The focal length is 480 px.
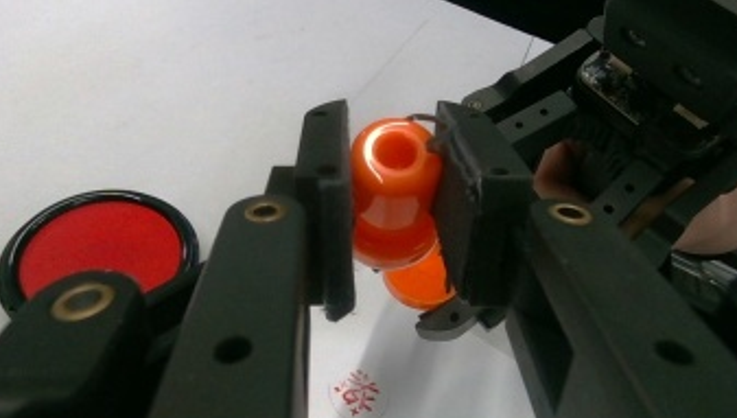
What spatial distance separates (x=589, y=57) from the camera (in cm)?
16.2

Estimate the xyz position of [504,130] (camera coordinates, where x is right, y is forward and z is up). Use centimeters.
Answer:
(4.8, 16.7, 2.8)

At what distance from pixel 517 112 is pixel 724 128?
0.201 feet

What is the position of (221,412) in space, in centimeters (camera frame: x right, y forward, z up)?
(-1.4, 4.4, -1.9)

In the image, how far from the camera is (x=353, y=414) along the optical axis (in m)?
0.177

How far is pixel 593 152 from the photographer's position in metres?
0.175

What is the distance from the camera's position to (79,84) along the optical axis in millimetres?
253

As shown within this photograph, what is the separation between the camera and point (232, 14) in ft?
1.124

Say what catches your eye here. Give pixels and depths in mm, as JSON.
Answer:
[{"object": "orange stamp", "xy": [394, 189], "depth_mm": 97}]

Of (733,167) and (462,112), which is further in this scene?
(733,167)

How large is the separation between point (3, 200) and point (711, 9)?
0.258m

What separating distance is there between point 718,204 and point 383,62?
23.6 cm

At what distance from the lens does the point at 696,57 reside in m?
0.119

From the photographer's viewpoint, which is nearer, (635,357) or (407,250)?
(635,357)

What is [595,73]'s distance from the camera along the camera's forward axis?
159 mm

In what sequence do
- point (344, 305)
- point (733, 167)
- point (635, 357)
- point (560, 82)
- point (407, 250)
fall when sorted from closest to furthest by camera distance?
point (635, 357) → point (344, 305) → point (407, 250) → point (733, 167) → point (560, 82)

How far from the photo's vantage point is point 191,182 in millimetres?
229

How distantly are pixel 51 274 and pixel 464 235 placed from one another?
15.7 cm
